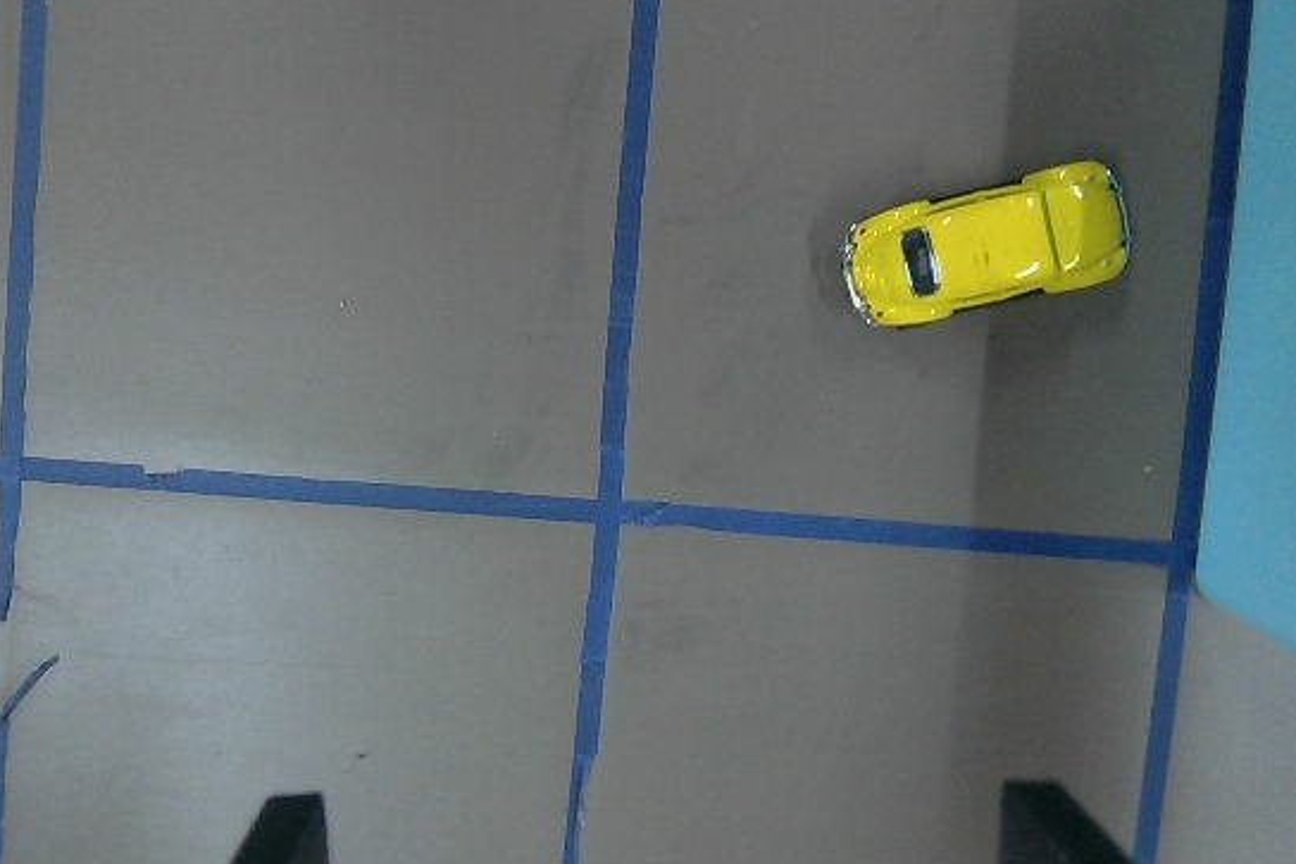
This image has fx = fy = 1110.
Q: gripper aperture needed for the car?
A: roughly 4 cm
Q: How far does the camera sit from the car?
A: The depth is 42 cm.
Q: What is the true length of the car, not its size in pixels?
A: It measures roughly 11 cm.
